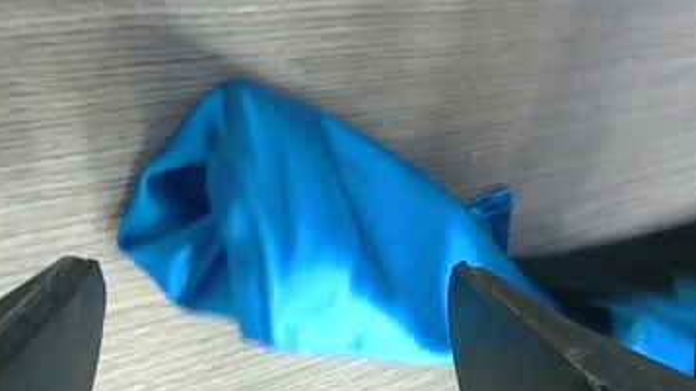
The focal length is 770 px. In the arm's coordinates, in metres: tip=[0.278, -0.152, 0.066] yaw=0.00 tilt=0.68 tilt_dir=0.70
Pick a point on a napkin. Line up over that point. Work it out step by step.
Napkin: pixel (290, 234)
Where the gripper would land: (223, 234)
Gap right in the image: about 0.014 m
Gap up in the image: about -0.002 m
Image right, in the arm's axes = (cos(yaw), sin(yaw)) = (cos(0.00), sin(0.00)) = (1.000, 0.000)
Image up, in the arm's axes = (-sin(yaw), cos(yaw)) = (0.000, 1.000)
Move = gap right * image right + gap up * image up = 0.014 * (1.000, 0.000) + (-0.002) * (0.000, 1.000) = (0.014, -0.002) m
Target = tip + move = (0.278, -0.152) + (0.014, -0.002) = (0.292, -0.154) m
Distance to move = sqrt(0.014^2 + (-0.002)^2) = 0.014 m
Lined up before the move (within 0.02 m)? 0.014 < 0.02, so yes
